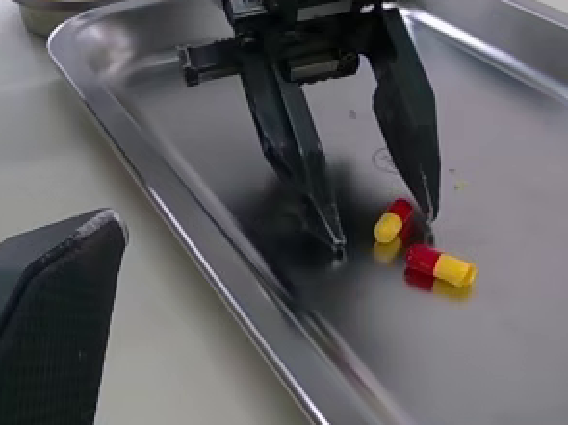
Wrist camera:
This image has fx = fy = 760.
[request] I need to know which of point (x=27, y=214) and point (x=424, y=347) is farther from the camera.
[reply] point (x=27, y=214)
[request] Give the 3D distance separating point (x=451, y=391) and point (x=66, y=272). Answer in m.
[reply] 0.138
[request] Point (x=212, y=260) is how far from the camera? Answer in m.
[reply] 0.209
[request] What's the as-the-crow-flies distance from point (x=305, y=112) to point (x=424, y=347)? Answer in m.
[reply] 0.085
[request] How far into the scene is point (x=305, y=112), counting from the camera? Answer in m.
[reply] 0.244
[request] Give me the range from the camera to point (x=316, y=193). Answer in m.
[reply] 0.237
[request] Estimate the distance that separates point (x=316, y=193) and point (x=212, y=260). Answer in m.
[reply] 0.045
